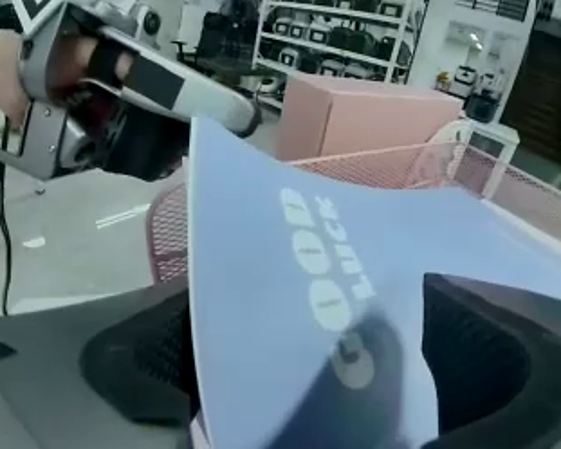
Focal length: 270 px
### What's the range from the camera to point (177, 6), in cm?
~426.1 centimeters

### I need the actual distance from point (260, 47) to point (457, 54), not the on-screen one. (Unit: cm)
~596.8 centimeters

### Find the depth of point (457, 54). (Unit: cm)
~546.8 centimeters

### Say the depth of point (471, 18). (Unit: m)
~4.531 meters

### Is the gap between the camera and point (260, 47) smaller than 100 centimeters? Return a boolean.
false

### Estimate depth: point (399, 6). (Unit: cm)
~187.7 centimeters

